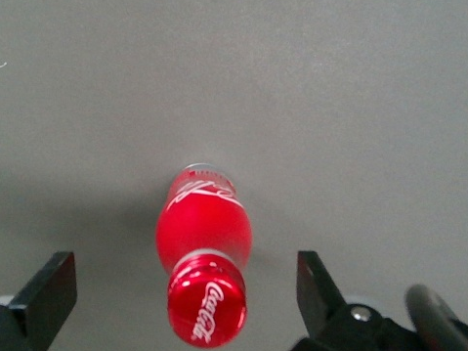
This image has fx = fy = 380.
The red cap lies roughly 4.9 centimetres from the fingertips.
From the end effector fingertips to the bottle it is 1.8 centimetres.
